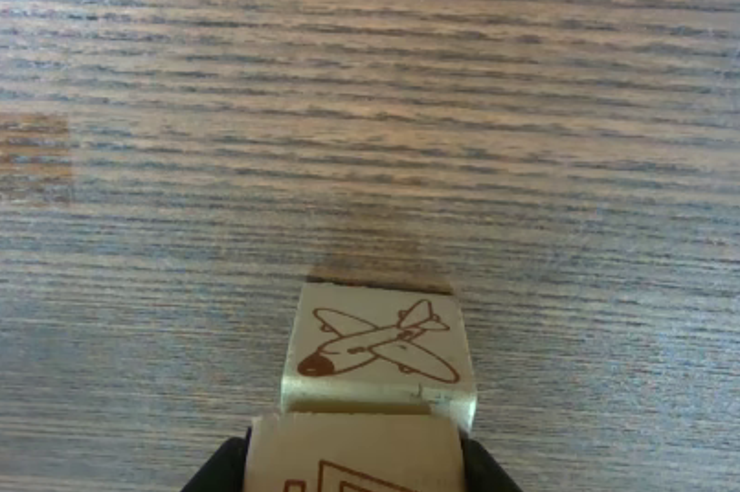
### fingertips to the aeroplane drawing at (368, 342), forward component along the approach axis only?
Around 1.3cm to go.

